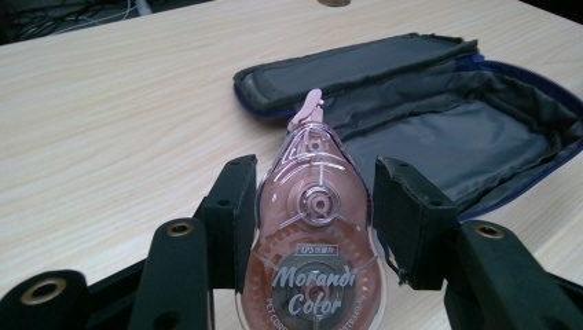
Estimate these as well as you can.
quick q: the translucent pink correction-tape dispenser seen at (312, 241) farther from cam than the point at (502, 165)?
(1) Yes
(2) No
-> 2
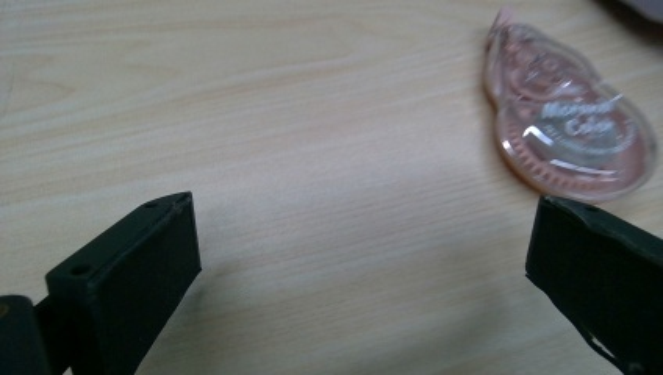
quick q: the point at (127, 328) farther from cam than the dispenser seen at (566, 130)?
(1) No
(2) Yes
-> 1
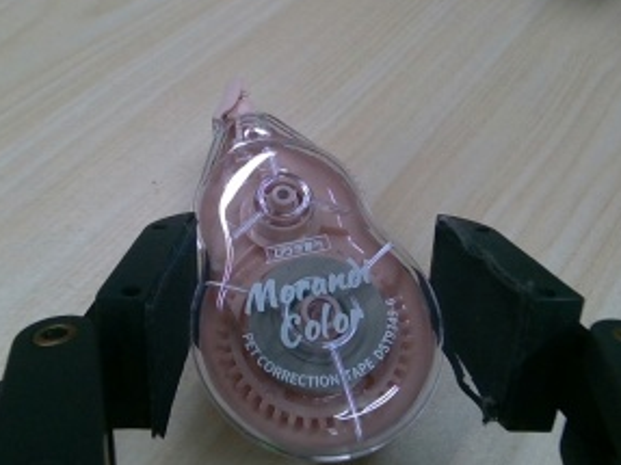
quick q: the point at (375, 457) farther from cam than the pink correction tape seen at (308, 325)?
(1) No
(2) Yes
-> 2
